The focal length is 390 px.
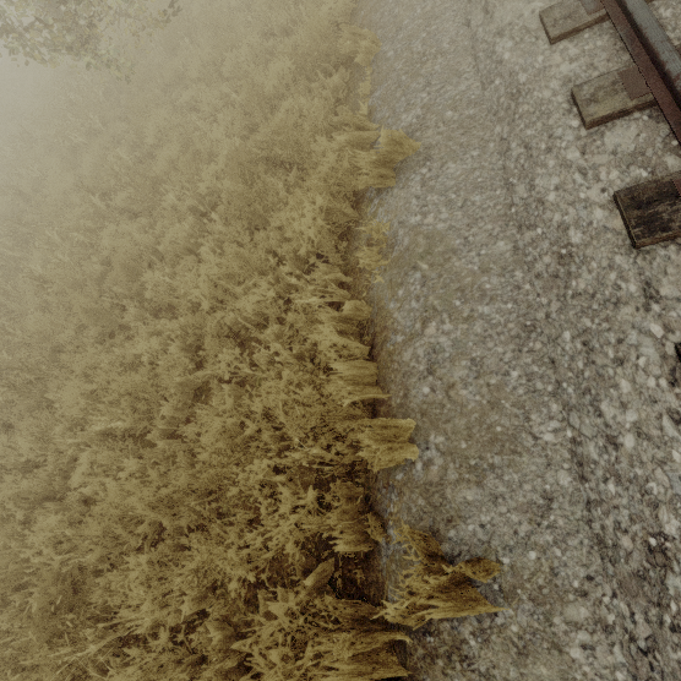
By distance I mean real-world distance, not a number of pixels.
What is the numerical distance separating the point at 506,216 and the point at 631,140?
2.83 ft

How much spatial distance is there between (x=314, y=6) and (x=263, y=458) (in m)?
6.67

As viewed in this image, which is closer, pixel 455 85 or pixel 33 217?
pixel 455 85

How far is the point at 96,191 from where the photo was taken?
674 centimetres

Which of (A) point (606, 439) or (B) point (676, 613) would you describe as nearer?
(B) point (676, 613)

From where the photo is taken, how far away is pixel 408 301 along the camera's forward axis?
306 centimetres

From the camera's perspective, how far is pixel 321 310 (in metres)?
3.59

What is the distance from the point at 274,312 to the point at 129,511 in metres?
2.37

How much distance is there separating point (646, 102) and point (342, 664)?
3995 mm

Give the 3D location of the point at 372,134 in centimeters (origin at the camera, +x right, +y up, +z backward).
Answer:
(35, 220, -412)

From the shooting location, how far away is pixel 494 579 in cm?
209

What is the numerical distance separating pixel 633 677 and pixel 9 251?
10114mm

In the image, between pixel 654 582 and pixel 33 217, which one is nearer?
pixel 654 582

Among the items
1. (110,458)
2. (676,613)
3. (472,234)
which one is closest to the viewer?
(676,613)

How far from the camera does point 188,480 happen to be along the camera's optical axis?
365cm

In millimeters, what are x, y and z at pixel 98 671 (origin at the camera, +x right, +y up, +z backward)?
(-2076, -2854, -3507)

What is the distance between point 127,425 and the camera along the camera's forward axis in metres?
4.19

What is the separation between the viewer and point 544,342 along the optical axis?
242 cm

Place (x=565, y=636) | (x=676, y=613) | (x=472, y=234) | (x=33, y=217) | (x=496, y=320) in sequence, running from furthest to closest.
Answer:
(x=33, y=217)
(x=472, y=234)
(x=496, y=320)
(x=565, y=636)
(x=676, y=613)

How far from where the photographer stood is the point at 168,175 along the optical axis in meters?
6.25

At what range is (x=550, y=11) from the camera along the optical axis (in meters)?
3.17

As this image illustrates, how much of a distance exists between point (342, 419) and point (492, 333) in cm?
138

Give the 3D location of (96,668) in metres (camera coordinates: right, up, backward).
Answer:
(-2.11, -2.84, -3.52)
